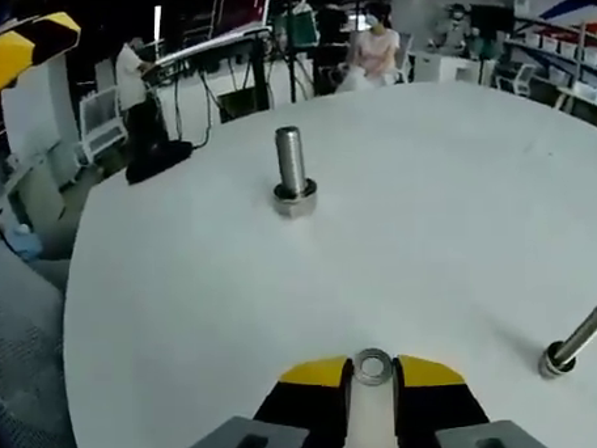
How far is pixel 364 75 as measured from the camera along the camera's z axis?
6.269ft

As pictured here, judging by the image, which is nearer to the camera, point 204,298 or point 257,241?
point 204,298

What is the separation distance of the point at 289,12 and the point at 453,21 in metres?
3.911

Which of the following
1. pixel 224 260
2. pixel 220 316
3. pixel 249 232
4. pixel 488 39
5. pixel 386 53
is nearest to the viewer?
pixel 220 316

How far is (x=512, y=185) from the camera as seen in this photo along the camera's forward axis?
217 millimetres

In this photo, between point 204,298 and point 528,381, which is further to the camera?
point 204,298

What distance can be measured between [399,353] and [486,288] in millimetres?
70

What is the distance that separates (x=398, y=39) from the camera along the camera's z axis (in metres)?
1.816

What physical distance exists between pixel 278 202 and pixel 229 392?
0.473 ft

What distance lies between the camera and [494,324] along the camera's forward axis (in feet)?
0.374

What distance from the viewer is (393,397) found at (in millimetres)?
100

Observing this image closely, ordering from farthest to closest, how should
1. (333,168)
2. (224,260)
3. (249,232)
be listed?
(333,168) > (249,232) > (224,260)

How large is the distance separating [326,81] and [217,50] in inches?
87.82

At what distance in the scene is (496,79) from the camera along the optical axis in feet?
9.865

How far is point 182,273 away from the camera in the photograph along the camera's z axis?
0.622ft

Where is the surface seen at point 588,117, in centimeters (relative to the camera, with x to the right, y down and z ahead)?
(448.1, -189.5, 230.4)

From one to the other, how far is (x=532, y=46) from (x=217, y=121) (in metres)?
5.361

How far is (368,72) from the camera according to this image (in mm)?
1929

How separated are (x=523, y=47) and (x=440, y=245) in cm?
591.3

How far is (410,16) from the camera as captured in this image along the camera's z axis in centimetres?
432.1

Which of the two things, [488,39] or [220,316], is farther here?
[488,39]

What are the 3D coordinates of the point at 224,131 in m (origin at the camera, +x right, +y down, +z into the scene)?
(-0.137, -0.161, 0.462)

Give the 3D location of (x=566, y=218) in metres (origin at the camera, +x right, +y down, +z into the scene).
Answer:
(0.242, -0.009, 0.165)
